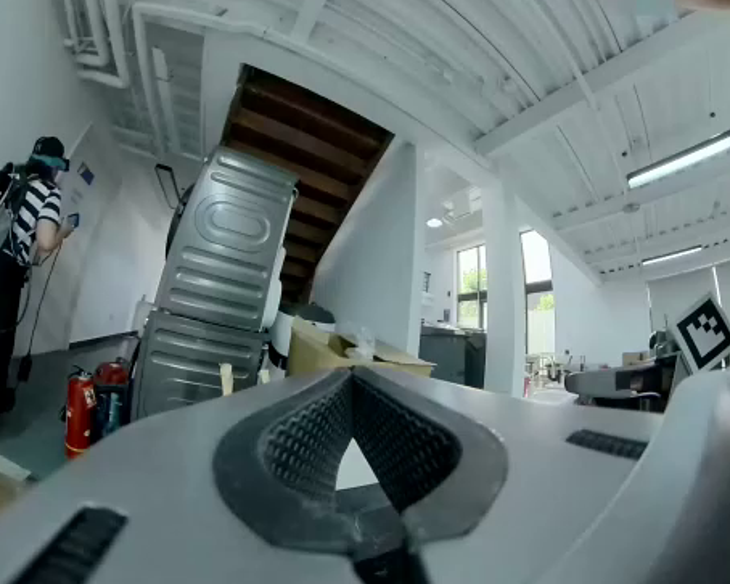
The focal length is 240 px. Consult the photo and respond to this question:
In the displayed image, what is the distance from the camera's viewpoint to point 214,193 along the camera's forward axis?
3.072 feet

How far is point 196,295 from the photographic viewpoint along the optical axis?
0.89 metres

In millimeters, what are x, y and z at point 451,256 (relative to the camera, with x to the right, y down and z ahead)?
(1676, -657, 4574)

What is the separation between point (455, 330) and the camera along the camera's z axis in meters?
1.84

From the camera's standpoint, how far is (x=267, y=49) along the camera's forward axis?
908mm

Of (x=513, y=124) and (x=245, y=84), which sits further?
(x=513, y=124)

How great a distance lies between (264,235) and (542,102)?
2230mm

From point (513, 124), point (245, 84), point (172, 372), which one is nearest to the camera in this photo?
point (172, 372)

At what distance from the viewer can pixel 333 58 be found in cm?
101.9

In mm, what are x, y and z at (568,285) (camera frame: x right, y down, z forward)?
(4242, 9, 4348)

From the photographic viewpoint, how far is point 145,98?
1.09 metres

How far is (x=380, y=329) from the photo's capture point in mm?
1676

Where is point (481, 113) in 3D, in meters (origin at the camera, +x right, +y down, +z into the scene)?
(0.994, -1.414, 1.567)

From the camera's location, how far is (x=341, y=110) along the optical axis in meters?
1.58

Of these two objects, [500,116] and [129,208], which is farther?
[129,208]

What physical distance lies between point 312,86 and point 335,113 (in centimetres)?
37.9

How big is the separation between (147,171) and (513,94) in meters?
3.87

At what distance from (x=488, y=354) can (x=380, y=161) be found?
1.88 metres

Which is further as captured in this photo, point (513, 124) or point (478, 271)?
point (478, 271)

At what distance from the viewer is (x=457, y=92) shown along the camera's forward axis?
140.2 cm

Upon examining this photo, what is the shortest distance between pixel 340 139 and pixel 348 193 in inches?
20.57

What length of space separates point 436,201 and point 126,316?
4.83 meters

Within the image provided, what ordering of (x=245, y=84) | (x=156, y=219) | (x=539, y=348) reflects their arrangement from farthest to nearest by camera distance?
1. (x=539, y=348)
2. (x=156, y=219)
3. (x=245, y=84)
